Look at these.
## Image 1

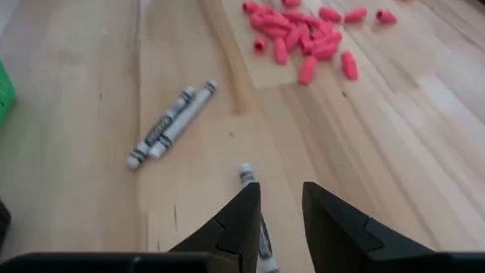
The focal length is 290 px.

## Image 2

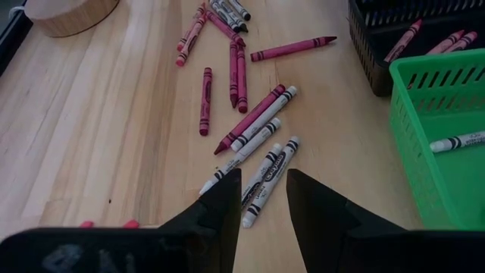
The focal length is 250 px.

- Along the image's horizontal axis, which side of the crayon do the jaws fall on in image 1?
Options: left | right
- right
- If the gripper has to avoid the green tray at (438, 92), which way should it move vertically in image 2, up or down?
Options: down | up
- down
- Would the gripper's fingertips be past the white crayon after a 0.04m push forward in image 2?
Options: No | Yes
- No
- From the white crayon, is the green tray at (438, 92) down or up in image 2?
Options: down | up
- up
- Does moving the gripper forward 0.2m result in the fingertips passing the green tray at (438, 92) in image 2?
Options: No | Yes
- Yes
